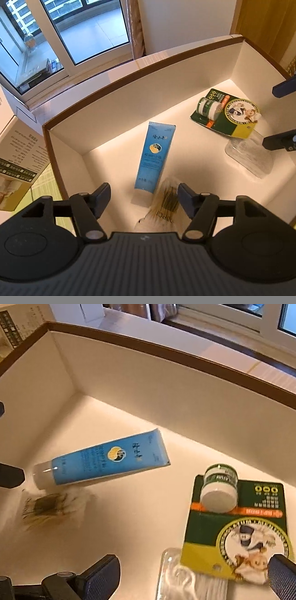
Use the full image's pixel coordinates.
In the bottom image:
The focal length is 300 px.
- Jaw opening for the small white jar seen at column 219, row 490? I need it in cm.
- 3.0 centimetres
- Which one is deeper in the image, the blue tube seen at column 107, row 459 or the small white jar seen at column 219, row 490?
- the blue tube
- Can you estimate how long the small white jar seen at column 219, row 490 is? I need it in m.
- 0.043 metres
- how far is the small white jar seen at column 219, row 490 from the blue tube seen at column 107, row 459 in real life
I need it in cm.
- 12.0 centimetres
